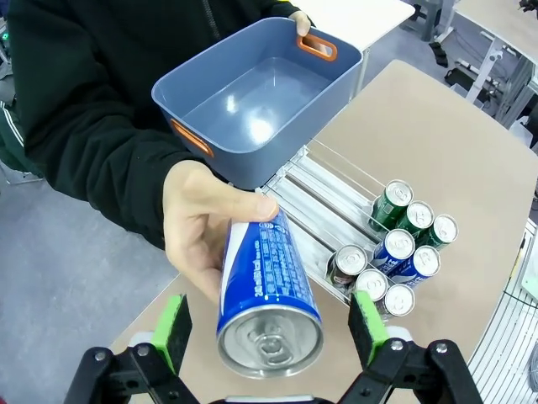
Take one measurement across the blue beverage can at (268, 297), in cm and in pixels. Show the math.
Actual size ≈ 4.2 cm
Edge pixels: (220, 311), (309, 287)
Size in pixels = √((309 − 220)² + (311 − 287)²) = 92 px
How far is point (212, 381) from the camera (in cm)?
49.5
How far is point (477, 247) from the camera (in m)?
0.58
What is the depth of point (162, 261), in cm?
152.8
